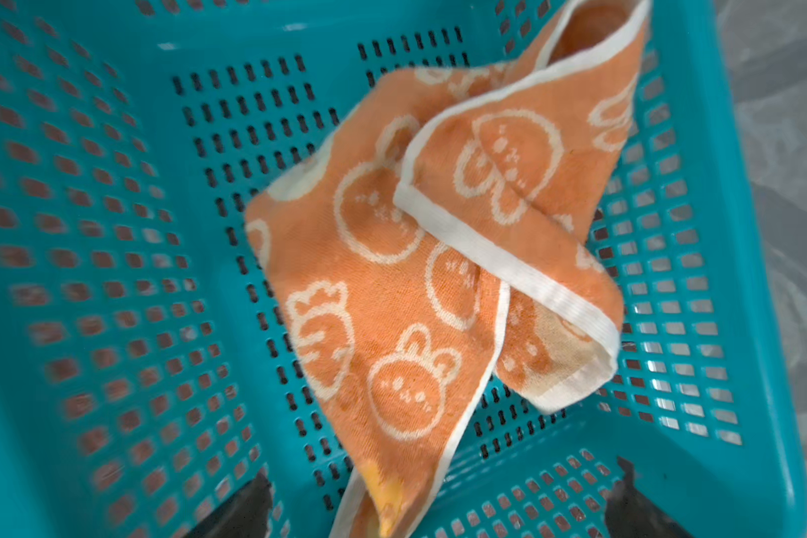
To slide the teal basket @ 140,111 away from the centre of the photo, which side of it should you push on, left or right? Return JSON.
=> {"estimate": "right"}
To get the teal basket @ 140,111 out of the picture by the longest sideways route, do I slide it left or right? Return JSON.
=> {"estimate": "right"}
